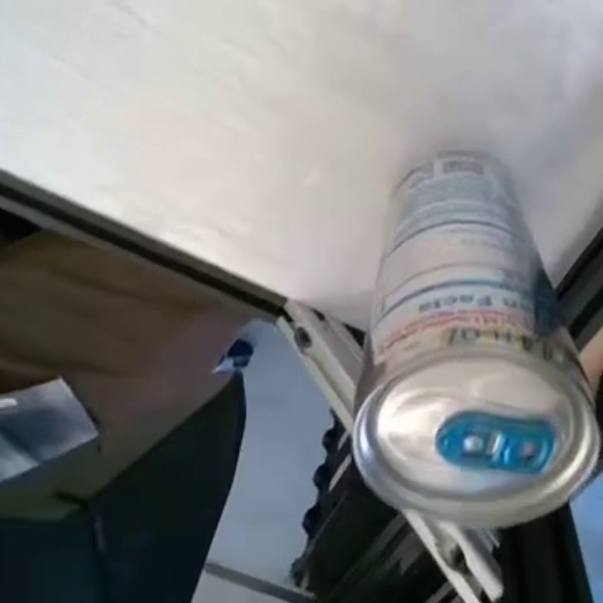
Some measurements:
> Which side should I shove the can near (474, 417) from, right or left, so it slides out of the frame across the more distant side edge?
right
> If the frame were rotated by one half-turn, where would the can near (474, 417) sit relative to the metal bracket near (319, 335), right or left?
left
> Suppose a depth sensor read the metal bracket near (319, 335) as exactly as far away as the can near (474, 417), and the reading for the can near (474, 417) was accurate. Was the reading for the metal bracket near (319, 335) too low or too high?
too low
